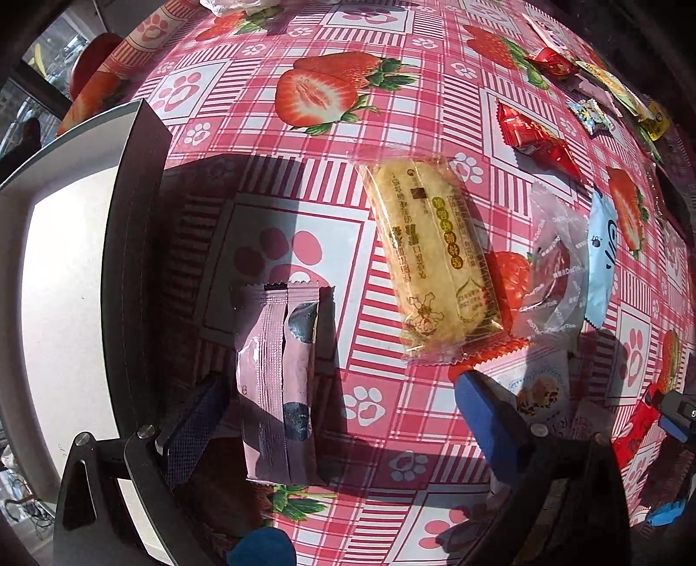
Query: Work out how far the surface at (333, 463) is from the camera's viewpoint. Roughly is fine.
Result: 10 cm
Query: Compute the norm of the vector from the surface at (372, 316) to the surface at (401, 414). Roughly is fine.
Result: 4 cm
Query: Please report how much more distance separates the camera from the surface at (401, 414) than from the surface at (208, 395). Roughly is fine.
Result: 2 cm
Query: Report the depth value at the surface at (248, 132). Roughly is fine.
Result: 12 cm
